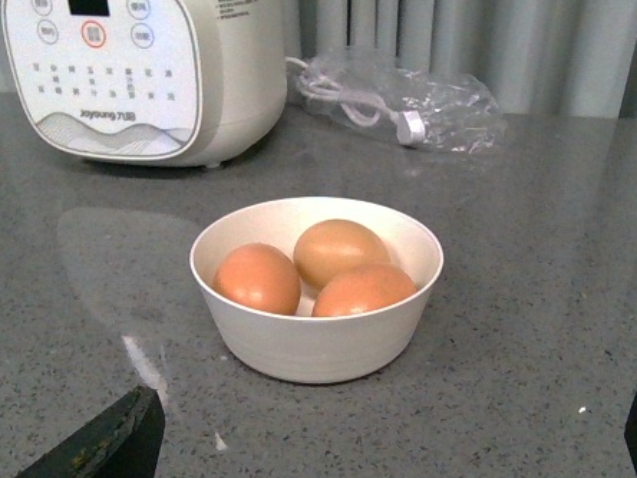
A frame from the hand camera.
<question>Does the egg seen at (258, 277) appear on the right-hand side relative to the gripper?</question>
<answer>No</answer>
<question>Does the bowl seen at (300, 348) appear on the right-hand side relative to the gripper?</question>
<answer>No</answer>
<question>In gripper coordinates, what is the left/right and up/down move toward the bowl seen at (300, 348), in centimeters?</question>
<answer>Go 2.4 centimeters left and 7.4 centimeters down.</answer>
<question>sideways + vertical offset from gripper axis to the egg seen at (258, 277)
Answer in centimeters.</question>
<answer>Move the gripper 4.5 centimeters left and 6.2 centimeters down.</answer>
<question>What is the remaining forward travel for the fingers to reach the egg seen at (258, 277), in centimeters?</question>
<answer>Roughly 15.1 centimeters ahead of the tips.</answer>
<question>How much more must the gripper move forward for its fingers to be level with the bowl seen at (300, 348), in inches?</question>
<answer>4.5 inches forward.</answer>
